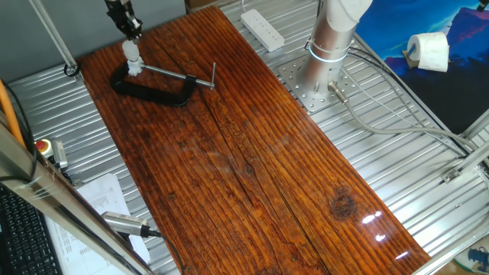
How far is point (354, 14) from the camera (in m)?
0.94
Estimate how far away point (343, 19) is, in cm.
95.6
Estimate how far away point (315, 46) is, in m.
1.09
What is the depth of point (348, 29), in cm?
99.5
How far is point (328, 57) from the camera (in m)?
1.09
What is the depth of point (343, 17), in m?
0.95
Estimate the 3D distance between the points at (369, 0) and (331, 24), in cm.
11.5
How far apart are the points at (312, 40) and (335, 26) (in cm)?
11.7
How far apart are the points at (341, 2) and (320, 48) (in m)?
0.19
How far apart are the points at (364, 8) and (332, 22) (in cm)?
8.8
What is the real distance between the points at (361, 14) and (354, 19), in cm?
2.2
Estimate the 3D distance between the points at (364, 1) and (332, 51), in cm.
18.9
